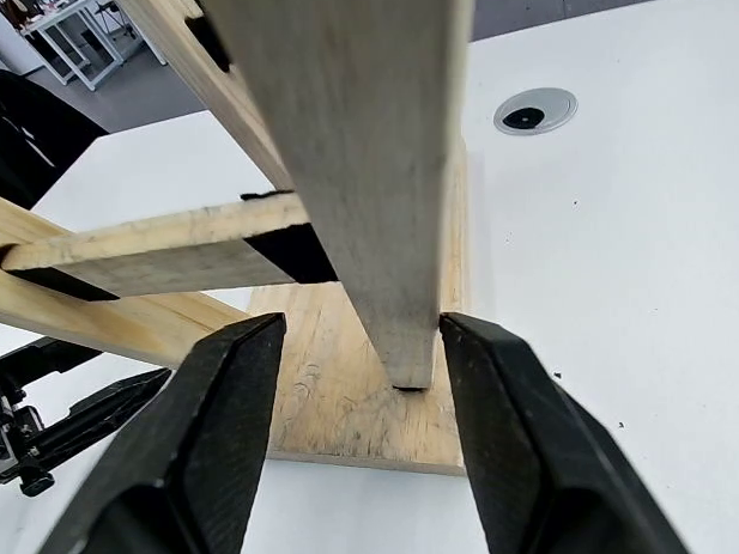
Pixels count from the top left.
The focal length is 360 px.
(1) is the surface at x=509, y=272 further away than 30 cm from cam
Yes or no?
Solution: No.
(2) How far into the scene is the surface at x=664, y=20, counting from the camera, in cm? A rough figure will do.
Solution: 32 cm.
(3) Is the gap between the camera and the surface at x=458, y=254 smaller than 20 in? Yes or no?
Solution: Yes.
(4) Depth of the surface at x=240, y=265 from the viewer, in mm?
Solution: 82 mm.
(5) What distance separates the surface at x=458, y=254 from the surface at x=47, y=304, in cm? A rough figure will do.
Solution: 20 cm.
